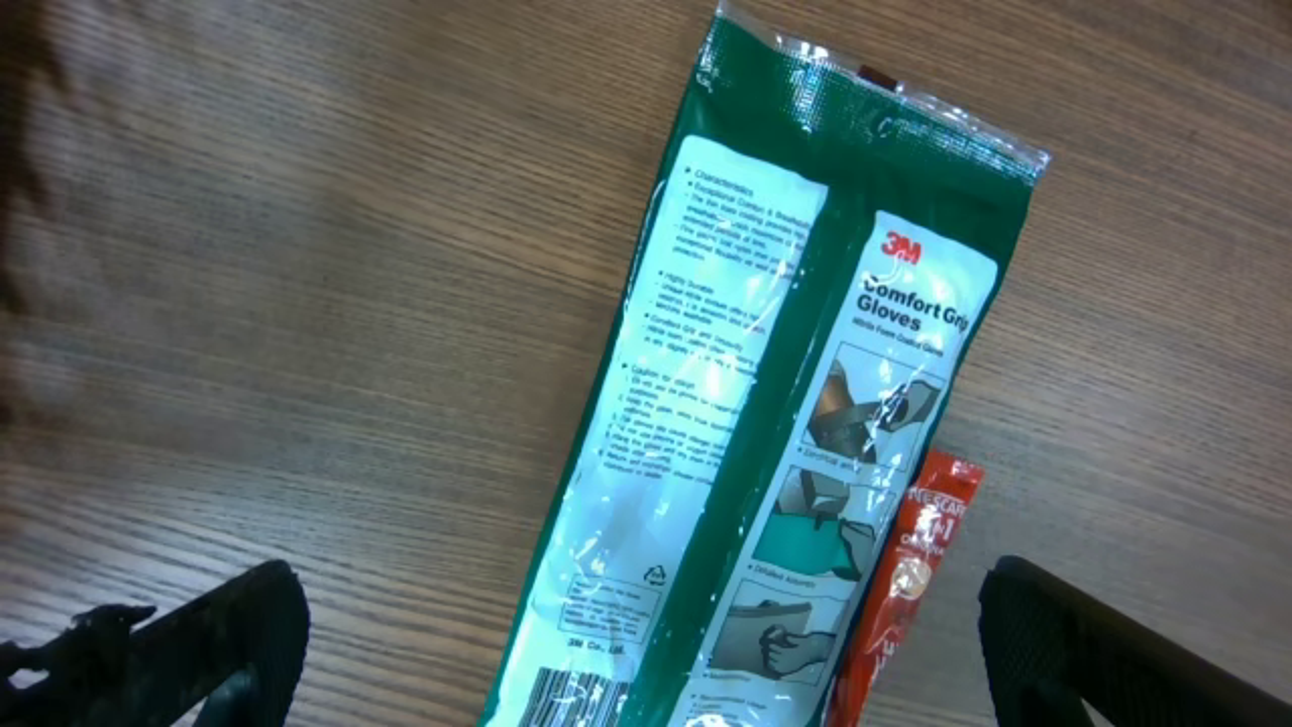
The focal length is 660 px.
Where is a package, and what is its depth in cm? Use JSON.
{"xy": [836, 213], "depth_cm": 22.4}
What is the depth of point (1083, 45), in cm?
24.3
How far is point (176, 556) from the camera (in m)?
0.231
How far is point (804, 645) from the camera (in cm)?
25.7
